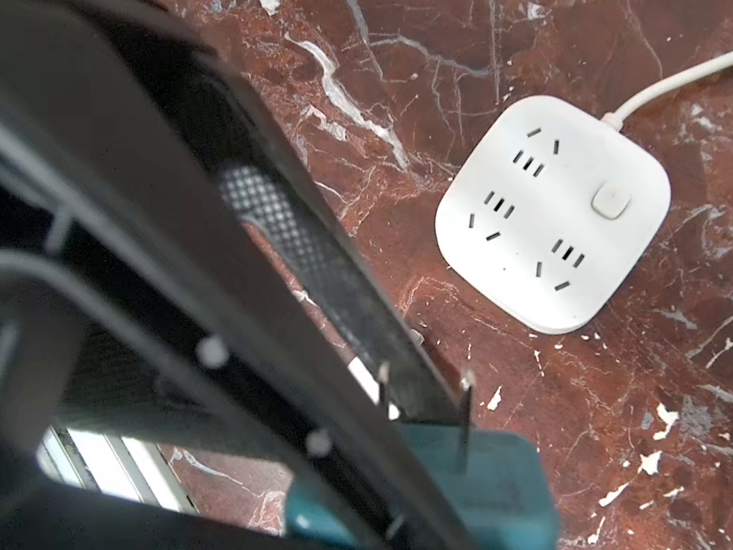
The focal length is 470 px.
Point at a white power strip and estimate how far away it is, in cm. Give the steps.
Position in the image: (557, 199)
Edges: (490, 299), (609, 127)
Span in pixels = √((609 - 490)² + (299 - 127)²) = 209 px
Real span ≈ 10.1 cm
Distance from the camera = focal length · real span / span in pixels = 470 · 10.1 / 209 = 22.7 cm
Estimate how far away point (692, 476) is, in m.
0.24
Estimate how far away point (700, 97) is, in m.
0.26
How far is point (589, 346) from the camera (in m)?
0.26
